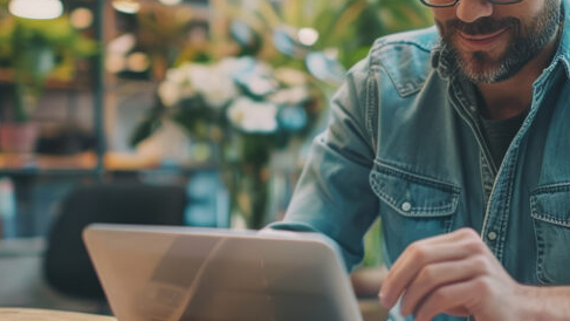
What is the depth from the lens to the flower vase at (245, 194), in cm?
350.2
